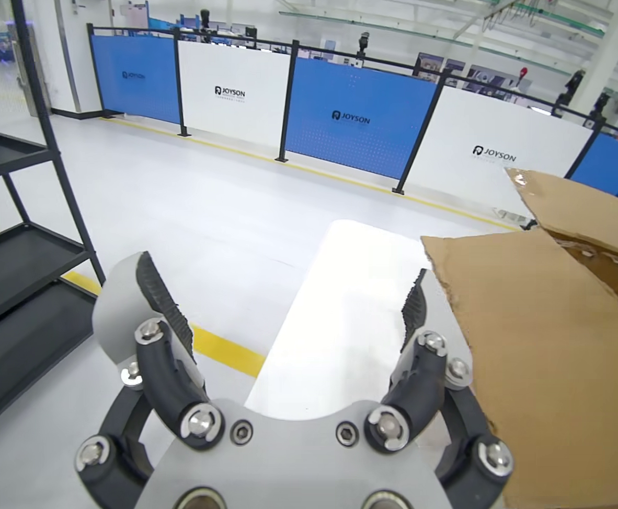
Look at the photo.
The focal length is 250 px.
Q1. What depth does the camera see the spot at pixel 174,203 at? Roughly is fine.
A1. 1.8 m

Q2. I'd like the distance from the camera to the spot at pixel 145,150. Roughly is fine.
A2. 2.5 m

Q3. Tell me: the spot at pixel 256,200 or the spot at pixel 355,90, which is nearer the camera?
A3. the spot at pixel 256,200

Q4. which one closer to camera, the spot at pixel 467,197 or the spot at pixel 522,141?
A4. the spot at pixel 522,141

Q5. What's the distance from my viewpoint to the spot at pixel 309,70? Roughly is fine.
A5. 2.6 m

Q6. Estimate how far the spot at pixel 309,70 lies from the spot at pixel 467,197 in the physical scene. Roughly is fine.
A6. 2.1 m

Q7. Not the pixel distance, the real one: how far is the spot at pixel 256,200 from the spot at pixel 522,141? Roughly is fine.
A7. 2.6 m

